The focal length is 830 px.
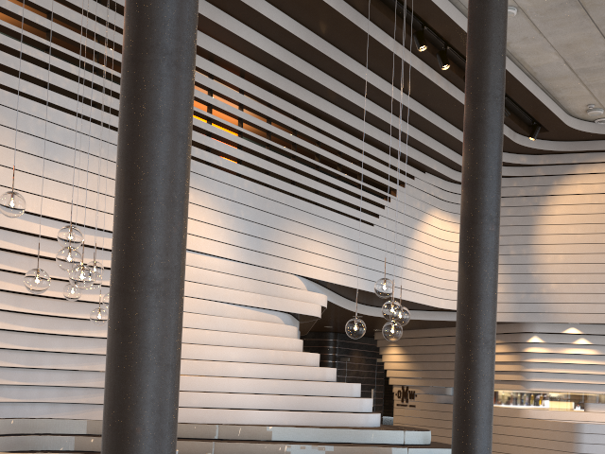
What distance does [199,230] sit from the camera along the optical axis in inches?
387

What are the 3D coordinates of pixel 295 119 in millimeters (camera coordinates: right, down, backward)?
(-98, -1451, -11809)

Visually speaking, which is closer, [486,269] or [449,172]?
[486,269]

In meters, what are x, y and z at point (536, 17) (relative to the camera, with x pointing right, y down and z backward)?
(2.95, -2.60, -11.04)

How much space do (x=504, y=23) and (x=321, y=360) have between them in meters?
13.6

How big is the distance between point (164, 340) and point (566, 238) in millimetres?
12520

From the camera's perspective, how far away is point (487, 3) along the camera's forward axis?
827 cm

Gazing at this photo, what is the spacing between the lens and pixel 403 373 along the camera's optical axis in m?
19.1

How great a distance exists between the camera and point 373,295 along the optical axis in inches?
538

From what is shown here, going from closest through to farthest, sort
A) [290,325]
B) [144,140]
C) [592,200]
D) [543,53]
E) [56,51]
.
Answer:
[144,140] → [56,51] → [290,325] → [543,53] → [592,200]

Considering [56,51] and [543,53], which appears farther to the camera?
[543,53]

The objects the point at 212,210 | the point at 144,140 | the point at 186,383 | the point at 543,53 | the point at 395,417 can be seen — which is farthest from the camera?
the point at 395,417

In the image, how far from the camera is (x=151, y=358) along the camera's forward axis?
4.03 metres

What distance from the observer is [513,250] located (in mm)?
15617

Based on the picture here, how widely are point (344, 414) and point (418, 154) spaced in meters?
5.94

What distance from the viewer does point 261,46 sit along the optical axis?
1047 cm

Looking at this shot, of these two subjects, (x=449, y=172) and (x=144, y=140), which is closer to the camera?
(x=144, y=140)

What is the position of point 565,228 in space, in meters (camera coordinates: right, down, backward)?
(4.79, 0.04, -15.36)

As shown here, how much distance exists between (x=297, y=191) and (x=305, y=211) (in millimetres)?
325

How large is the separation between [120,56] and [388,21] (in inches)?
140

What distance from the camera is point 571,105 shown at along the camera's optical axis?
14.1 m

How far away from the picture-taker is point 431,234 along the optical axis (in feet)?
49.5

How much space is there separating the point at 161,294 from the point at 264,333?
641 centimetres
